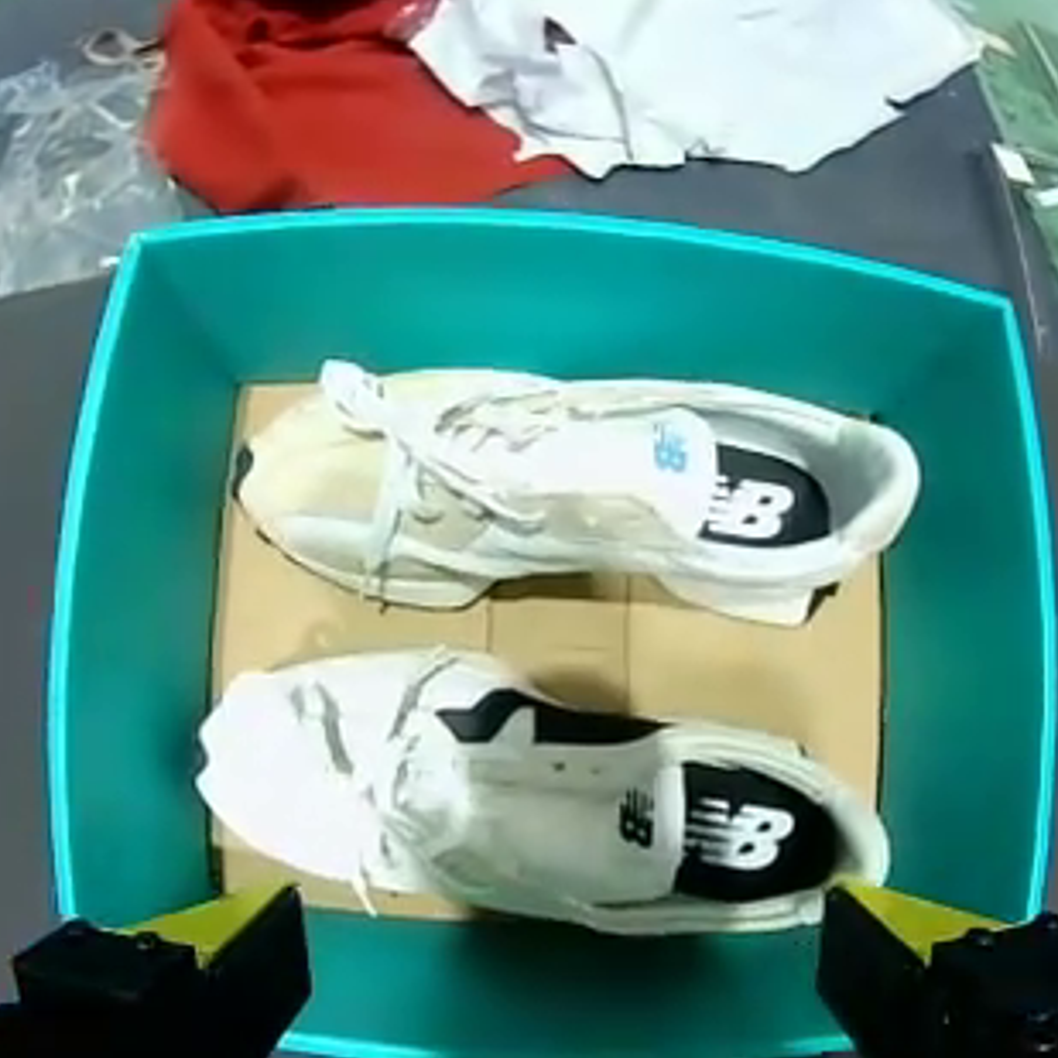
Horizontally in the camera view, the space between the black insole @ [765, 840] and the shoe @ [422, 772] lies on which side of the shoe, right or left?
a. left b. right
b. right
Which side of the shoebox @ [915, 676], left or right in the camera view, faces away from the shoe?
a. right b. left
a. right
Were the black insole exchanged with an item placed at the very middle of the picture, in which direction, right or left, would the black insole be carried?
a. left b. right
a. left
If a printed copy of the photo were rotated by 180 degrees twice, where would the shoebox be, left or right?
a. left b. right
b. right
